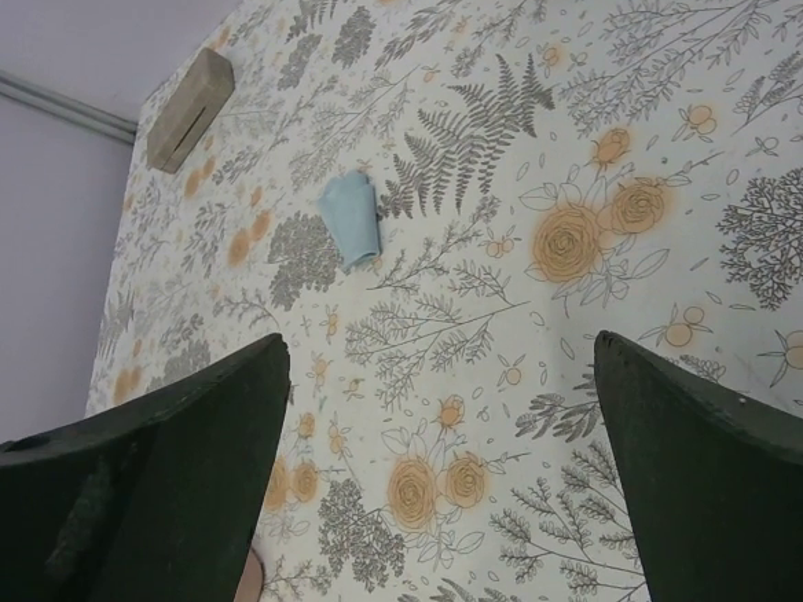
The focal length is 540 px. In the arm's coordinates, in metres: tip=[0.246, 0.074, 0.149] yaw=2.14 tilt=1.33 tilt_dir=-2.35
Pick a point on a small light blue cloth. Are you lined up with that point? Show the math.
Small light blue cloth: at (347, 204)
Where the gripper would land if it went straight down: (642, 401)
Error right in the image ≈ -0.199 m
Error up in the image ≈ 0.168 m
Image right, in the arm's axes = (cos(yaw), sin(yaw)) = (cos(2.14), sin(2.14)) = (-0.539, 0.842)
Image up, in the arm's axes = (-sin(yaw), cos(yaw)) = (-0.842, -0.539)
Move = error right × image right + error up × image up = -0.199 × (-0.539, 0.842) + 0.168 × (-0.842, -0.539) = (-0.034, -0.258) m
New position = tip + move = (0.246, 0.074) + (-0.034, -0.258) = (0.212, -0.184) m
Length of the move = √((-0.034)² + (-0.258)²) = 0.260 m
Lined up (within 0.02 m)? 0.260 ≥ 0.02, so no
